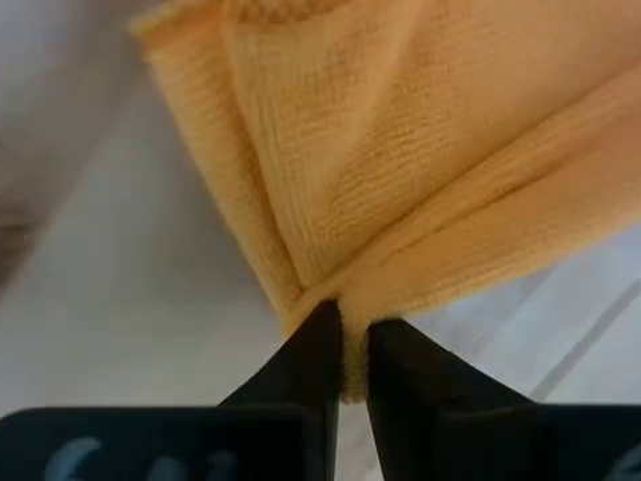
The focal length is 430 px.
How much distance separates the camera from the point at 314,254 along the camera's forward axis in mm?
96

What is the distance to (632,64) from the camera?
10.3 centimetres

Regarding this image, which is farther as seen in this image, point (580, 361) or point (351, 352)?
point (580, 361)

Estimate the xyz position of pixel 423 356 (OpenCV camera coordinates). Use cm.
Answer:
(1.8, 2.0, 7.4)

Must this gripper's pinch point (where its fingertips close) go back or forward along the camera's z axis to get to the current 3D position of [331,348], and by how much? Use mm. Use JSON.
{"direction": "back", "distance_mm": 32}

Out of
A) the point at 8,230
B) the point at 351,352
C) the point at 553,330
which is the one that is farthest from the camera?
the point at 553,330

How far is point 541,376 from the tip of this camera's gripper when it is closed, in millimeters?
100

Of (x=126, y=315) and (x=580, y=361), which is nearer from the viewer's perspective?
(x=126, y=315)

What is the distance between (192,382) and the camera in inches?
4.16

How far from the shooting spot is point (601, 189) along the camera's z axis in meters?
0.100

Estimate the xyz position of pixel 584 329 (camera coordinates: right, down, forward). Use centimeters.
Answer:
(9.7, 3.3, 16.1)

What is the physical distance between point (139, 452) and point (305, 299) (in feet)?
0.217

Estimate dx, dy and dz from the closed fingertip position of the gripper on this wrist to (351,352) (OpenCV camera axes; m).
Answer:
(0.001, 0.004, -0.015)

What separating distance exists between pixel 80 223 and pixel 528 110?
97 mm

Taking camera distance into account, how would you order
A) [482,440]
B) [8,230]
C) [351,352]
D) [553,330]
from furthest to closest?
[553,330] > [351,352] > [8,230] > [482,440]

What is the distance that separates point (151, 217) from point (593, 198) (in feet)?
0.316

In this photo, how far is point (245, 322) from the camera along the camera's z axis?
100 millimetres

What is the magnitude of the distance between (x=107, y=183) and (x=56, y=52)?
0.072 ft

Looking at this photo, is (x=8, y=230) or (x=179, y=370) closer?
(x=8, y=230)

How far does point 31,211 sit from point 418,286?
0.078 metres

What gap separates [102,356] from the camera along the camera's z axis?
0.095 meters

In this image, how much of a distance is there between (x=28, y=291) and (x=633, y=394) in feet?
0.776

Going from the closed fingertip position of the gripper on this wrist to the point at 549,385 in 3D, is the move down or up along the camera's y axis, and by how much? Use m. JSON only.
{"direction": "down", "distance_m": 0.036}

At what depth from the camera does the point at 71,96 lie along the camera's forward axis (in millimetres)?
69

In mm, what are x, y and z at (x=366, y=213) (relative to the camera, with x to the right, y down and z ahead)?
(10, -6, 96)

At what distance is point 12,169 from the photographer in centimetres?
7.0

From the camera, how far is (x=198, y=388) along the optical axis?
0.107 metres
